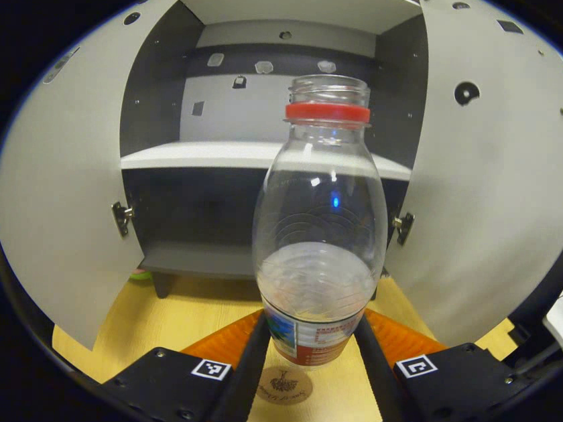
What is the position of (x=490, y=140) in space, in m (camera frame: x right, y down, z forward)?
(0.214, -0.090, 0.134)

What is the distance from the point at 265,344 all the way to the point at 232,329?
23 mm

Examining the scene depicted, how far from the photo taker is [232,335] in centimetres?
10.5

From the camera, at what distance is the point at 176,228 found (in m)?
0.425

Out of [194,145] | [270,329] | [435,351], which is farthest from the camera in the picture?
[194,145]

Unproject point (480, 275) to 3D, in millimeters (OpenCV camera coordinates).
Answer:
(209, 79, 146)

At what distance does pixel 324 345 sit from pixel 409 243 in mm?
262

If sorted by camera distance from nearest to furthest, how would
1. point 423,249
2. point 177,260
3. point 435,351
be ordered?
point 435,351, point 423,249, point 177,260

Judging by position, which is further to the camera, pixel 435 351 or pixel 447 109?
pixel 447 109

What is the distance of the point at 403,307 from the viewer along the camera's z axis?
0.397 meters

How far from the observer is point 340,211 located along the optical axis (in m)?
0.075

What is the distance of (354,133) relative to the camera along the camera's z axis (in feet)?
0.246

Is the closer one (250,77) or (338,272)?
(338,272)

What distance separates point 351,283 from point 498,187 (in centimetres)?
20.2

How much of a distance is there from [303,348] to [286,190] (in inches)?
3.91

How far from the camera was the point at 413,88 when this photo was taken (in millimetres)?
274

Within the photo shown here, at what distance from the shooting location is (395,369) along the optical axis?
2.22 inches

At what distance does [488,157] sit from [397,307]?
413 mm

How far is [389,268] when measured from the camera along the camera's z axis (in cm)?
33.7

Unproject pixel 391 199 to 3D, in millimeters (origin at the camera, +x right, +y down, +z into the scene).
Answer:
(195, -25, 351)

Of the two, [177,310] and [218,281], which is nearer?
[177,310]

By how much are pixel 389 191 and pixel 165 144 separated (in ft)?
1.663

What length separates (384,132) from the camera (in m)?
0.412
